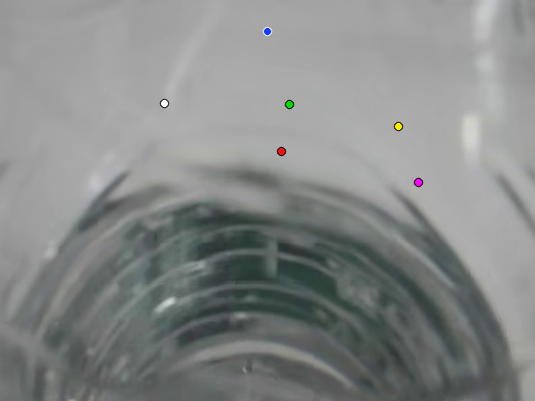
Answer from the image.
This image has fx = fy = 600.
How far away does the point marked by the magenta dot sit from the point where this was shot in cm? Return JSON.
{"estimate_cm": 25.6}
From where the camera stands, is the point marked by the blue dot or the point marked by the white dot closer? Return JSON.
{"estimate": "point marked by the white dot"}
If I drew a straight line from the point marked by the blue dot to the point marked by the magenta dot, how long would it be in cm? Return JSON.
{"estimate_cm": 11.7}
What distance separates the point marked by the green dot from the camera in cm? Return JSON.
{"estimate_cm": 28.1}
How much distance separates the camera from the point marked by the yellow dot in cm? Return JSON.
{"estimate_cm": 28.0}
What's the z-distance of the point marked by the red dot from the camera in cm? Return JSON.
{"estimate_cm": 25.7}
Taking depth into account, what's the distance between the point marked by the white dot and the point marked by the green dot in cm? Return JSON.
{"estimate_cm": 5.8}
